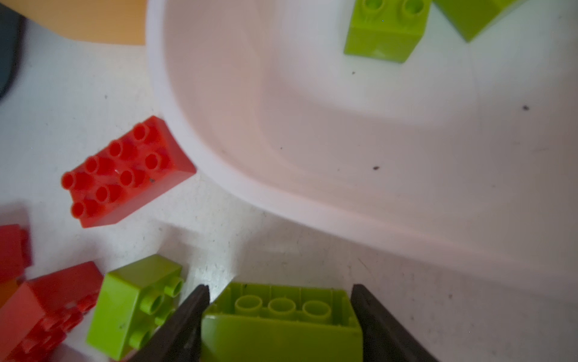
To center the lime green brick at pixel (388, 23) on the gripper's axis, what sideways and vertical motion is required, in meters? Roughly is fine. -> right: 0.05 meters and up: 0.10 meters
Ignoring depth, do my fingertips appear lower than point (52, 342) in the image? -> no
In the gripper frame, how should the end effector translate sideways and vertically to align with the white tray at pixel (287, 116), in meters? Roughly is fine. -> right: 0.01 meters and up: 0.07 meters
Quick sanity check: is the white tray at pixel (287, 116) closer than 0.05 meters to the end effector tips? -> no
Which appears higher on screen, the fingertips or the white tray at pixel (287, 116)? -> the white tray at pixel (287, 116)
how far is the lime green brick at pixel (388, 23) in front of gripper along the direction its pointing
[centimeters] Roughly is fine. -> around 4 centimeters
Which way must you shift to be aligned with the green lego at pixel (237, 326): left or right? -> left
